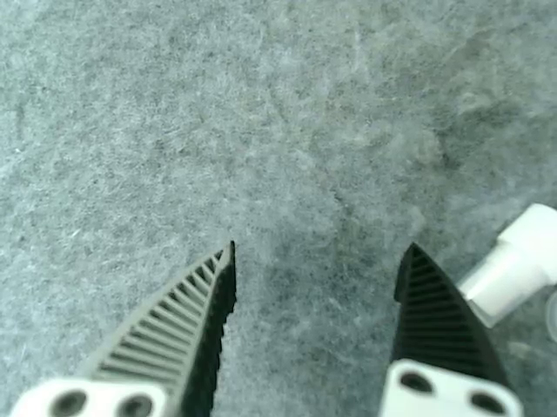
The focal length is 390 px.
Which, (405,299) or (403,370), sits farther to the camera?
(405,299)

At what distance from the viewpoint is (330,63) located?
0.509 feet

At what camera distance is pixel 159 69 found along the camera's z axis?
0.532 ft

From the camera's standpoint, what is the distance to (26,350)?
0.150m

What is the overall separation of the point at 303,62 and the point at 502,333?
0.401ft

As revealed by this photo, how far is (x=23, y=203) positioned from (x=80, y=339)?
6.0 centimetres

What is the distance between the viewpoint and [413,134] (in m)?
0.148

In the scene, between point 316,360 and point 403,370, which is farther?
point 316,360

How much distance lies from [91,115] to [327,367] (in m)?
0.136

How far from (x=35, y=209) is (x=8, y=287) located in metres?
0.032

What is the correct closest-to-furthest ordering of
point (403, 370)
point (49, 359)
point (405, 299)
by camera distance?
point (403, 370)
point (405, 299)
point (49, 359)

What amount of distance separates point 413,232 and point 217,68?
0.330 ft

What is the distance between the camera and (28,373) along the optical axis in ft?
0.487

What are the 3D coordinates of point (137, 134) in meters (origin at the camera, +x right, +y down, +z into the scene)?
(-0.056, -0.032, 0.159)

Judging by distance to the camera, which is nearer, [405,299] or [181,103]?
[405,299]

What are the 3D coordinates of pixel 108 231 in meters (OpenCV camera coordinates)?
(-0.066, 0.008, 0.154)

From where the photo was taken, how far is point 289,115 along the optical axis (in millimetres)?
154

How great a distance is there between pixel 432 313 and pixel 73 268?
0.130 m

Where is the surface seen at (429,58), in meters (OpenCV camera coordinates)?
(0.058, -0.059, 0.152)

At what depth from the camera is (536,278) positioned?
0.130 metres

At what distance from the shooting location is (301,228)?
0.480 ft

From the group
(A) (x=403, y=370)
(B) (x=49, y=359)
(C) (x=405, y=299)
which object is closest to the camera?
(A) (x=403, y=370)

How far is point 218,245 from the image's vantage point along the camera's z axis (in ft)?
0.488
